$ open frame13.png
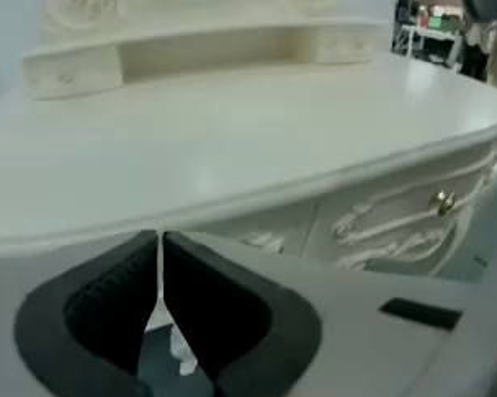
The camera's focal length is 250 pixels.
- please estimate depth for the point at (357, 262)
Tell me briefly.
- Close to 35.8 cm.
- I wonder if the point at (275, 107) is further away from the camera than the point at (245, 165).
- Yes
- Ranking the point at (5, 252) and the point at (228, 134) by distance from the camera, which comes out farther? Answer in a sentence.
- The point at (228, 134) is further.
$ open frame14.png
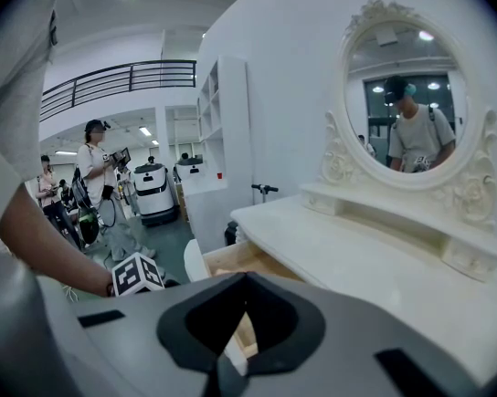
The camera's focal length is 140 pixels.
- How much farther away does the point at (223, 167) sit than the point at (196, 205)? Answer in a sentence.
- The point at (223, 167) sits 58.5 cm further back.
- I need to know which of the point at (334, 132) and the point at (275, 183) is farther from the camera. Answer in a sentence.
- I think the point at (275, 183).
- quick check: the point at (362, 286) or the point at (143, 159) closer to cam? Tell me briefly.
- The point at (362, 286).
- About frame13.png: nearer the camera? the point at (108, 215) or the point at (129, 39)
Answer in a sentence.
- It's the point at (108, 215).
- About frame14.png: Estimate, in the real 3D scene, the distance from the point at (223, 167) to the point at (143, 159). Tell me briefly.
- Around 332.8 cm, point to point.
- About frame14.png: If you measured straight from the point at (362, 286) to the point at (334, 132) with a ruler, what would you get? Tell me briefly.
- About 55.4 cm apart.
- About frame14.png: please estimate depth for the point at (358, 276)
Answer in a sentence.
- I'd estimate 21.1 cm.
